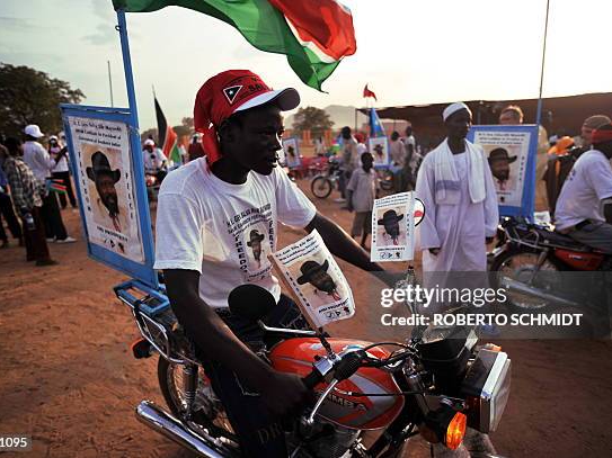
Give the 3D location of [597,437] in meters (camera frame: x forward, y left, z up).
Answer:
(2.73, -2.06, -1.47)

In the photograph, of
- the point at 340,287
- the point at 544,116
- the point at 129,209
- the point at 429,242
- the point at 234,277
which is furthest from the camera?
the point at 544,116

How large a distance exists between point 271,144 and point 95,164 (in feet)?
5.42

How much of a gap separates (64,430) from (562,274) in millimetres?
4800

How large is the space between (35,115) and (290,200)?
123 feet

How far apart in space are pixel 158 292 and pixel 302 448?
4.52 feet

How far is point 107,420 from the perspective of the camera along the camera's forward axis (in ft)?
9.83

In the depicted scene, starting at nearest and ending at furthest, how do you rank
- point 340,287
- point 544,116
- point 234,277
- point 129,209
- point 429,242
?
point 340,287 → point 234,277 → point 129,209 → point 429,242 → point 544,116

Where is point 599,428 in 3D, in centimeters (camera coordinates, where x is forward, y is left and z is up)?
(281, -213, -145)

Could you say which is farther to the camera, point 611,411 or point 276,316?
point 611,411

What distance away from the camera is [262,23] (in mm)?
2929

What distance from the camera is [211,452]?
6.29ft

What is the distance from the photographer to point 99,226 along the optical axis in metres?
2.93

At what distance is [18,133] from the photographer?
28.4 metres

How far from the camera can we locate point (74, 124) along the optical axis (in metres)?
2.79

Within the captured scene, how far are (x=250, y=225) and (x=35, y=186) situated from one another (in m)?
6.08

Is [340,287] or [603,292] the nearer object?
[340,287]

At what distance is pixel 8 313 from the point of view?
4892 mm

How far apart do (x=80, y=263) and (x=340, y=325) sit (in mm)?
5027

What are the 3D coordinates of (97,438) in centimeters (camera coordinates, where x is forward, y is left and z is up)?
(280, 152, -152)

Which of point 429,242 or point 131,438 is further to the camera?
point 429,242

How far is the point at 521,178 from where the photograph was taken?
176 inches

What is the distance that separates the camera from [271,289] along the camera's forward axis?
2.21 m
